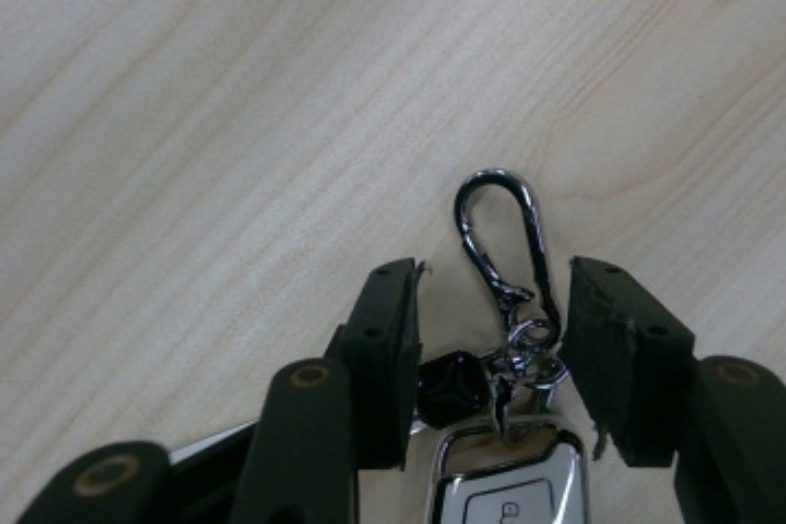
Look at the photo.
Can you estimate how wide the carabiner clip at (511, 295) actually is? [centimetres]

1.7

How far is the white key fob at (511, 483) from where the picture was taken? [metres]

0.108

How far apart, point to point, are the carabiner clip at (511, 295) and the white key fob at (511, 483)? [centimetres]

4.3

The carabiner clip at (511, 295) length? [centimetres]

4.4

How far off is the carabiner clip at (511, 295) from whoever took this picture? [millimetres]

116

